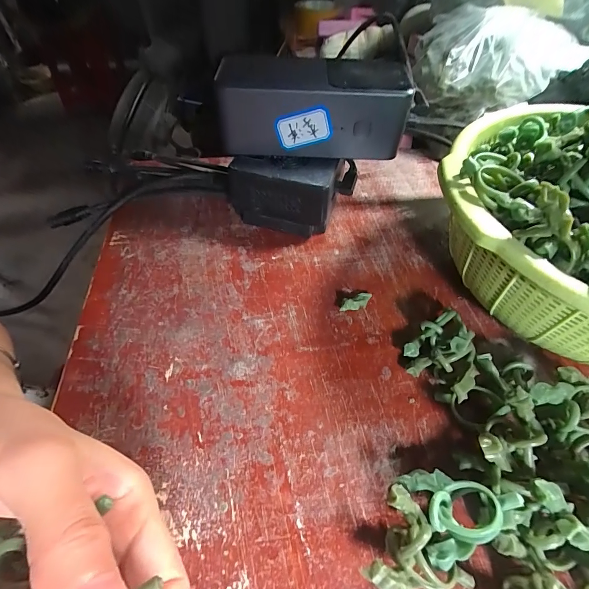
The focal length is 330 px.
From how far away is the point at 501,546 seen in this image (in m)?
0.140

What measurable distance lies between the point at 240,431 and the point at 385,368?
0.092 metres

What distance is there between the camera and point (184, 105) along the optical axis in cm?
190.6

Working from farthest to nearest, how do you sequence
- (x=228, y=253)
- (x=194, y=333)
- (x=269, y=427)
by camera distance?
(x=228, y=253) > (x=194, y=333) > (x=269, y=427)

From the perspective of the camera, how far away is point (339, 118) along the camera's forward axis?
222 millimetres

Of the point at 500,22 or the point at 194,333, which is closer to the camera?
the point at 194,333

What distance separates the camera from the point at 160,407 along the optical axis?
0.186m

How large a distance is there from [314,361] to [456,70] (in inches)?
11.38

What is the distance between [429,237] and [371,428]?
171 millimetres

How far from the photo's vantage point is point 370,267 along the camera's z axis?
0.830 feet

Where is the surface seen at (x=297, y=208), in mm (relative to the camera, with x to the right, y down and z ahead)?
(3, -66, 254)

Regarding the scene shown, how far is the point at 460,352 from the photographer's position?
0.605 ft

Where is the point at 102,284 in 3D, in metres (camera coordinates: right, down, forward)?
(-0.136, -0.007, 0.236)

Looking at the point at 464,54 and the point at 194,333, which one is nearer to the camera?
the point at 194,333

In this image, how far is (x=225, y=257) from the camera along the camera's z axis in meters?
0.255

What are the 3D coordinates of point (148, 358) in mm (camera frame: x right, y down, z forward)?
(-89, 39, 204)

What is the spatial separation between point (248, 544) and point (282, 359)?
0.092 metres

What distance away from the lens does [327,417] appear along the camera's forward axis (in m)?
0.185

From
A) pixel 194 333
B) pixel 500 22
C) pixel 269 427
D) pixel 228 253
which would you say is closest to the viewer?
pixel 269 427

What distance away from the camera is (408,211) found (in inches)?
11.50

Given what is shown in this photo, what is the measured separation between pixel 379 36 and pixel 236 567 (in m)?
0.639

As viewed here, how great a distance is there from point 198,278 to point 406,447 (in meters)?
0.172

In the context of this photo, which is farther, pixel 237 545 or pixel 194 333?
pixel 194 333
